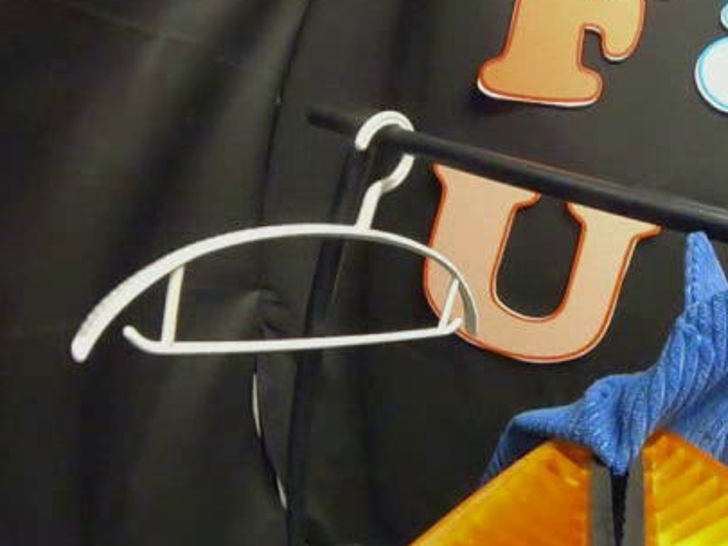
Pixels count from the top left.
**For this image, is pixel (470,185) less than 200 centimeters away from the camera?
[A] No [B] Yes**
[B]

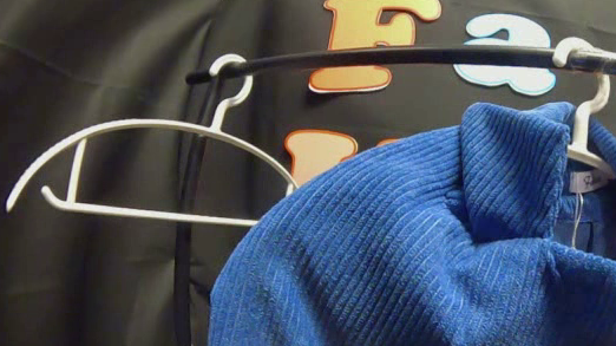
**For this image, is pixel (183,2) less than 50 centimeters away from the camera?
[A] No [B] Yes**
[A]

